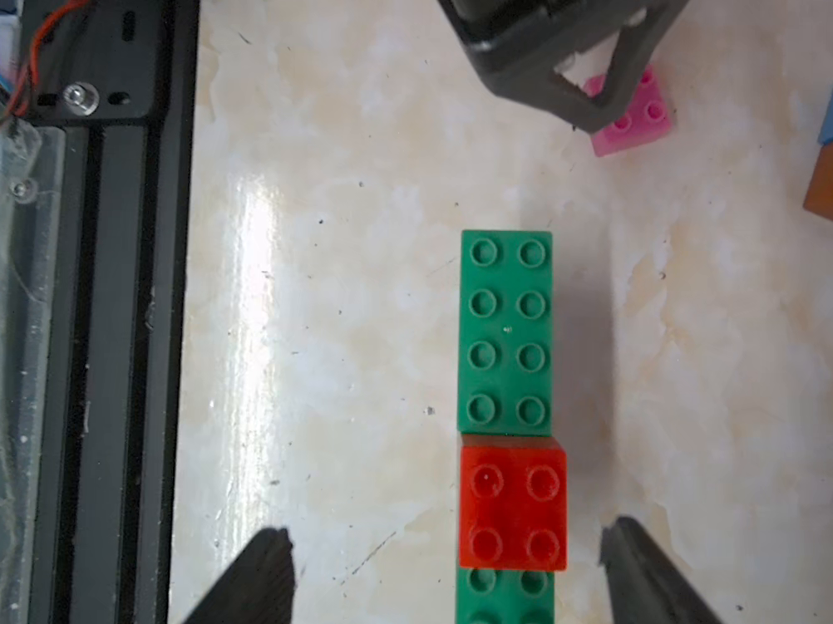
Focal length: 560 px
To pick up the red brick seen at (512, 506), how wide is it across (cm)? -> About 3.1cm.
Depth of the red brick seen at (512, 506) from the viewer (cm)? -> About 16.2cm.
